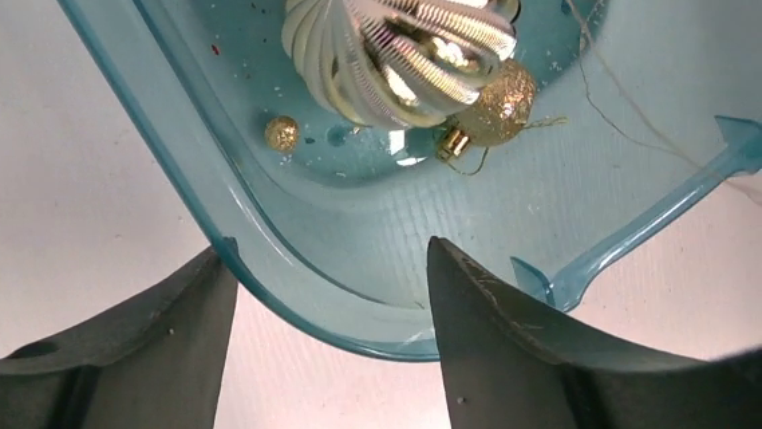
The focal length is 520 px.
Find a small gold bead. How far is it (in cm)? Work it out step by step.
Position in the image: (281, 133)
Edges: (274, 149), (290, 117)
Span in the image = √((290 − 274)² + (149 − 117)²) = 36 px
True span ≈ 1.4 cm
Depth = focal length × true span ÷ span in the image = 520 × 1.4 ÷ 36 = 20.2 cm
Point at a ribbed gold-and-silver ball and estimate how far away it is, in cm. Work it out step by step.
Position in the image: (401, 0)
Edges: (285, 6), (517, 6)
Span in the image = 517 − 285 = 232 px
True span ≈ 6.9 cm
Depth = focal length × true span ÷ span in the image = 520 × 6.9 ÷ 232 = 15.5 cm
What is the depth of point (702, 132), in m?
0.284
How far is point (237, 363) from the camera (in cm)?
21.6
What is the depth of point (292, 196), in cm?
21.3
